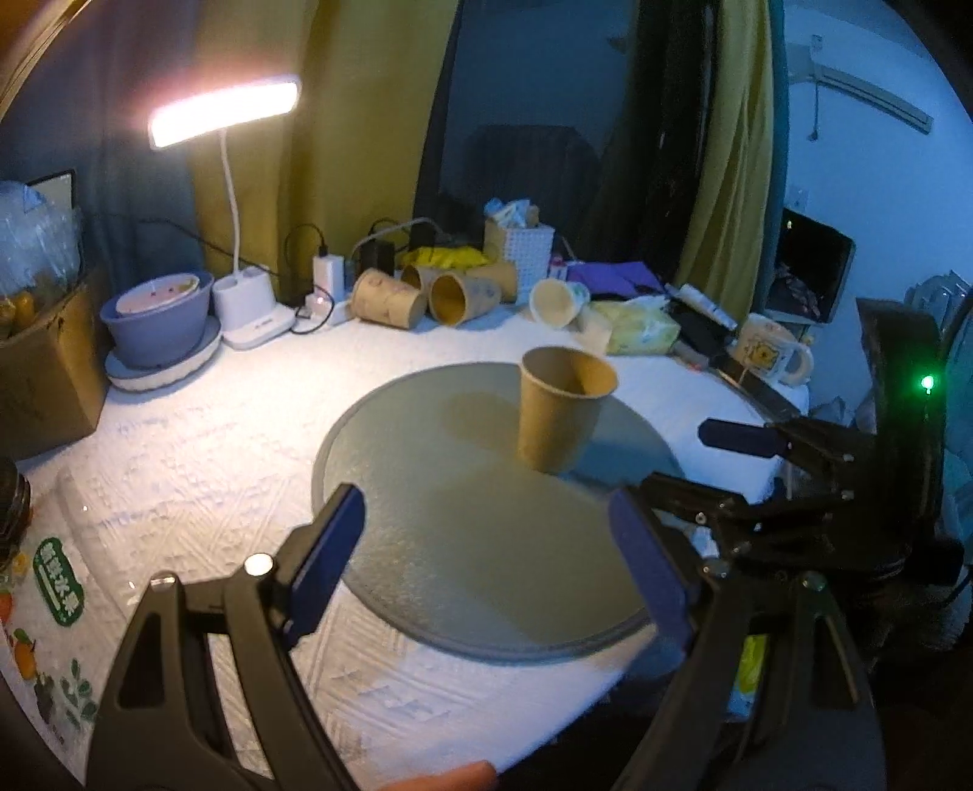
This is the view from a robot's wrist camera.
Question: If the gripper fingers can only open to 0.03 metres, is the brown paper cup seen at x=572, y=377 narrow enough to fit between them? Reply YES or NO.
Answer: NO

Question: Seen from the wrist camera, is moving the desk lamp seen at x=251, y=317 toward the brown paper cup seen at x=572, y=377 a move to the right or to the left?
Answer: right

